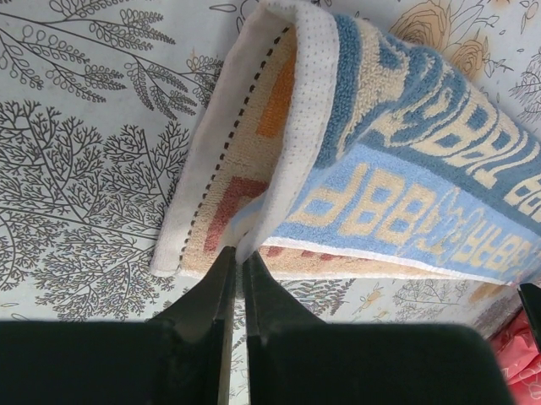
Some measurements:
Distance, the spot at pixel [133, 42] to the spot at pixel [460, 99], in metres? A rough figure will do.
0.14 m
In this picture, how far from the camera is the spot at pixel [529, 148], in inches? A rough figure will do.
9 in
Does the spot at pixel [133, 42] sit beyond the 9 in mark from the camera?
no
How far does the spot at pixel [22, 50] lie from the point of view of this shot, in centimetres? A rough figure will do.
10 cm
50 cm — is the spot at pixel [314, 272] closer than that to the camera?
yes
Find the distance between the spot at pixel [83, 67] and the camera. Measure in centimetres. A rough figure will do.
11 cm
